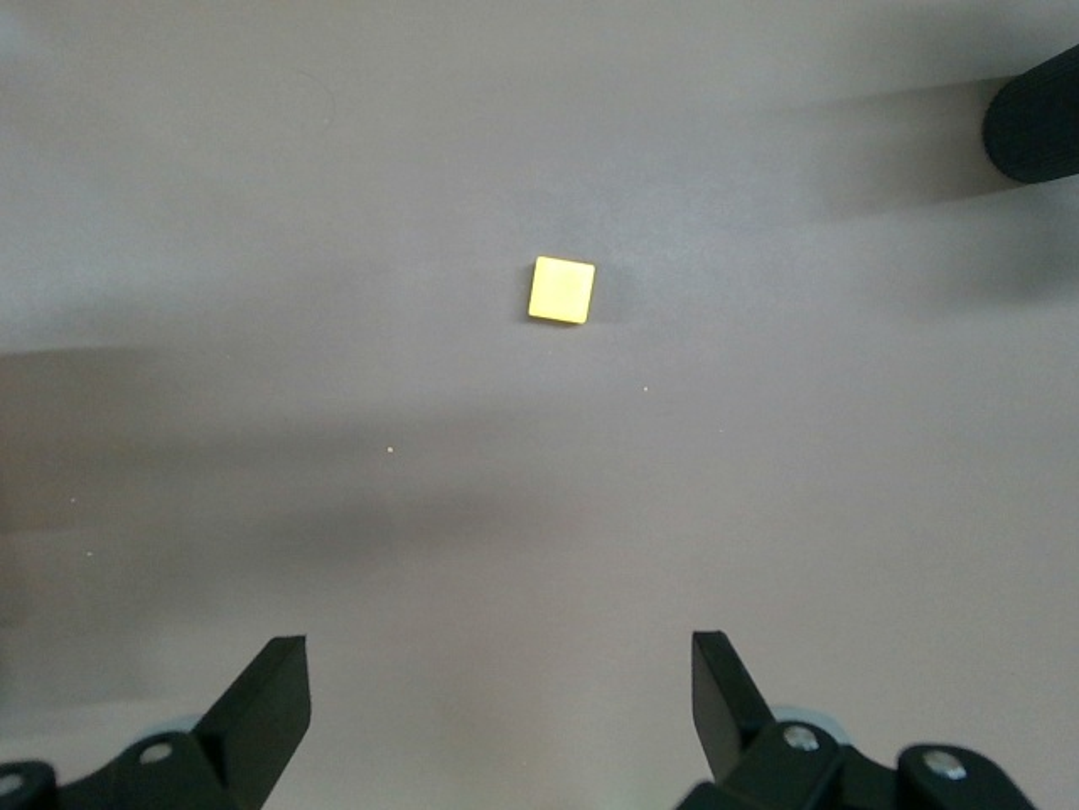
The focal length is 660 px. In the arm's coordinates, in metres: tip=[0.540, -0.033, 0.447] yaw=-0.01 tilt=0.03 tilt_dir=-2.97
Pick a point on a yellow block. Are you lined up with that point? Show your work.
Yellow block: at (560, 282)
Spot straight below the gripper: (540, 413)
Gap right in the picture ≈ 0.021 m
Gap up in the picture ≈ 0.116 m
Picture right, in the arm's axes = (cos(yaw), sin(yaw)) = (cos(-0.01), sin(-0.01)) = (1.000, -0.010)
Picture up, in the arm's axes = (-sin(yaw), cos(yaw)) = (0.010, 1.000)
Move = gap right * picture right + gap up * picture up = 0.021 * (1.000, -0.010) + 0.116 * (0.010, 1.000) = (0.022, 0.116) m
Target = tip + move = (0.540, -0.033) + (0.022, 0.116) = (0.562, 0.083) m
Length of the move = sqrt(0.022^2 + 0.116^2) = 0.118 m
Lined up (within 0.02 m)? 0.118 >= 0.02, so no
